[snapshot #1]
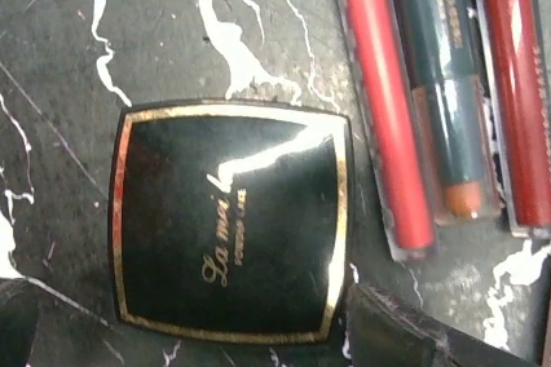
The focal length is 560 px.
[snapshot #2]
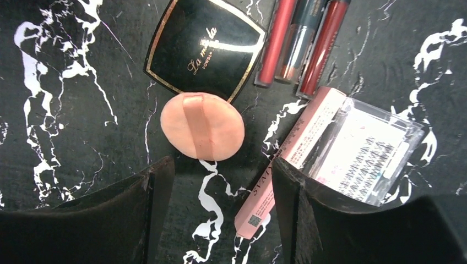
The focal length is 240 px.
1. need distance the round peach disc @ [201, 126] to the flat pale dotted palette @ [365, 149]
About 13.1 centimetres.
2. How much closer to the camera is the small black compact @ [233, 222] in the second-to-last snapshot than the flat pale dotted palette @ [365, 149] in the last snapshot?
3.9 centimetres.
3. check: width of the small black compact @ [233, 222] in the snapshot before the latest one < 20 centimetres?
Yes.
